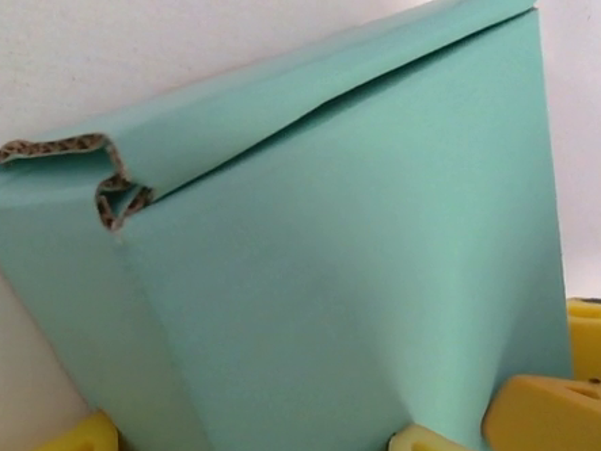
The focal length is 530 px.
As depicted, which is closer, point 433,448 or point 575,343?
point 433,448

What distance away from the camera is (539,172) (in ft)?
0.39

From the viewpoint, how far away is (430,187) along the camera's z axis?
0.296 feet

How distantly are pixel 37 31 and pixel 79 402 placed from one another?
60mm

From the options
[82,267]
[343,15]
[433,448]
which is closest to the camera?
[82,267]

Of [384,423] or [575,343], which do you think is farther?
[575,343]

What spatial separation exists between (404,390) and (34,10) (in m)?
0.08

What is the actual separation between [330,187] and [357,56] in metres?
0.02

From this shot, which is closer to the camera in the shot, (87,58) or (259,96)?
(259,96)

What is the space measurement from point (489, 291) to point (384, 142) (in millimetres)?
45

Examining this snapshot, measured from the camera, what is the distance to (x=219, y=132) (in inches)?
2.32

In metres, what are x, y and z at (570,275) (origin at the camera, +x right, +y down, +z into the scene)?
(0.127, 0.024, 0.264)

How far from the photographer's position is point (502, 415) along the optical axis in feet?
0.37

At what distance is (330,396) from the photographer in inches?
2.97

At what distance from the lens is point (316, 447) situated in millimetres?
77

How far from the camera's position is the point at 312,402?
7.3 cm

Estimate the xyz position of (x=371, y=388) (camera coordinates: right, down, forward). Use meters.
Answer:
(0.011, 0.025, 0.082)

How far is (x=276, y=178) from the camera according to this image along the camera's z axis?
6.5cm

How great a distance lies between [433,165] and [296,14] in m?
0.05

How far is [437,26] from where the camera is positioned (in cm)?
8.8

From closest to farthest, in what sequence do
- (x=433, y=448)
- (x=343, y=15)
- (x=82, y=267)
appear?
(x=82, y=267) → (x=433, y=448) → (x=343, y=15)

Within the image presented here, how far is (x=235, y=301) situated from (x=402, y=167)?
37mm

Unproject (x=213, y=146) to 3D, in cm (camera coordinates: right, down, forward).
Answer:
(-1.0, -0.9, 5.8)
